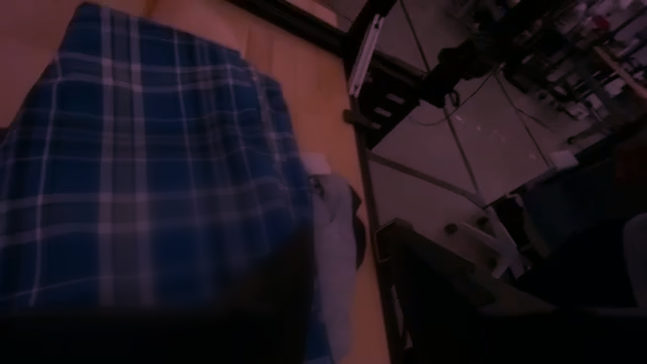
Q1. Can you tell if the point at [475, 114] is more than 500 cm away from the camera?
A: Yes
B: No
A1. B

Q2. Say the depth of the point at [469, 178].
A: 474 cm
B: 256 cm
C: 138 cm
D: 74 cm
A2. B

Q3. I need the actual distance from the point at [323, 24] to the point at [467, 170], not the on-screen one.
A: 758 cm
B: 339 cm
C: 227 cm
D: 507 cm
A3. C

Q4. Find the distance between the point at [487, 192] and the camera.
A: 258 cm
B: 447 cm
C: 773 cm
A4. A

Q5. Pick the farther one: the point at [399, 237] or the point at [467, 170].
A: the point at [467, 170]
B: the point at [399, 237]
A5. A

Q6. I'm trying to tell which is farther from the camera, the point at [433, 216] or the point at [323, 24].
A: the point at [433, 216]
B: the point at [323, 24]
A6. A

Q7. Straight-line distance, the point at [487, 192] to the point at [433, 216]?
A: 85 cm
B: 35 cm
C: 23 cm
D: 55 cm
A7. A

